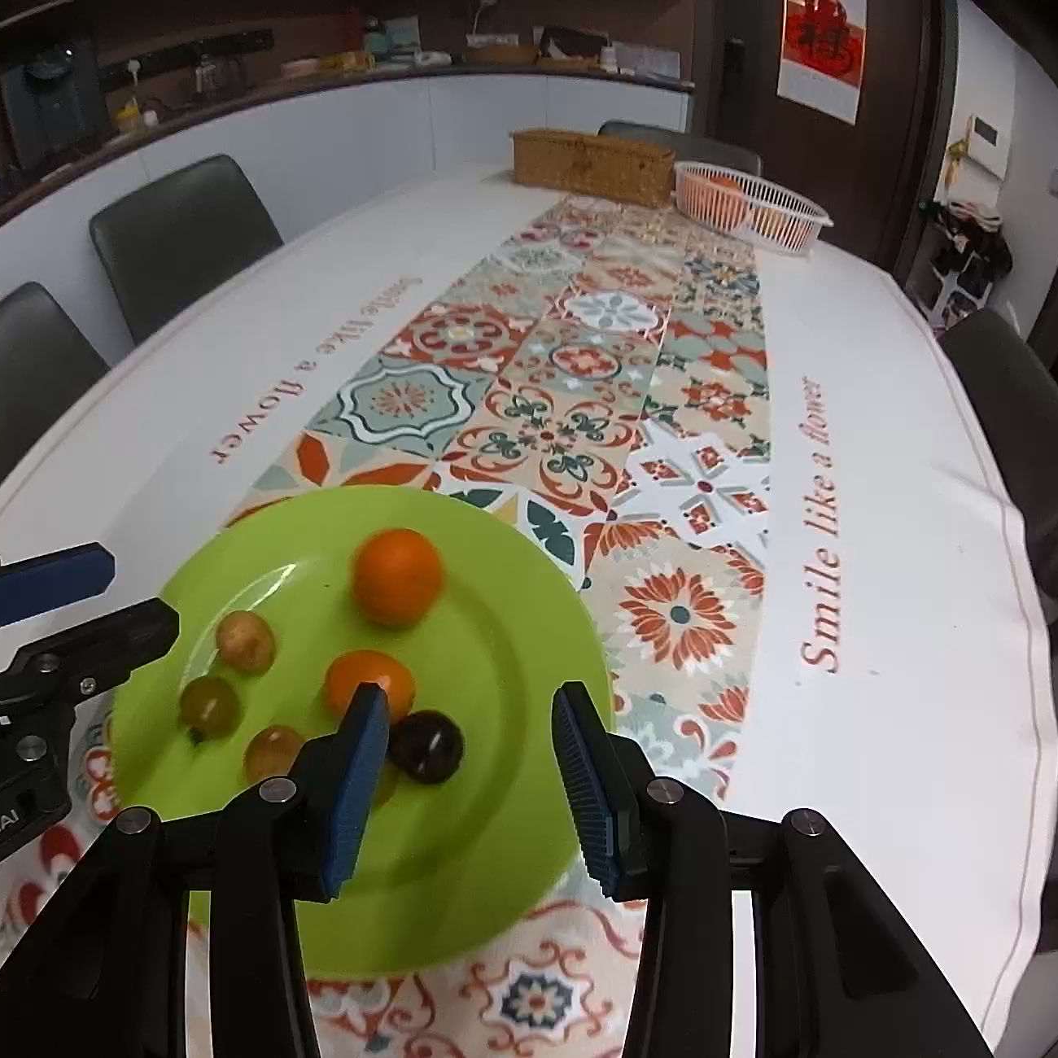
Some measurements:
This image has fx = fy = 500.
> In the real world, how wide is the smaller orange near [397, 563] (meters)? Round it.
0.04 meters
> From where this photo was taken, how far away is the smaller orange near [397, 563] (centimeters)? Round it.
20 centimeters
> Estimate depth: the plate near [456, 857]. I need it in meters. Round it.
0.16 meters
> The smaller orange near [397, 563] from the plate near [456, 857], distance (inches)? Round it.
5 inches
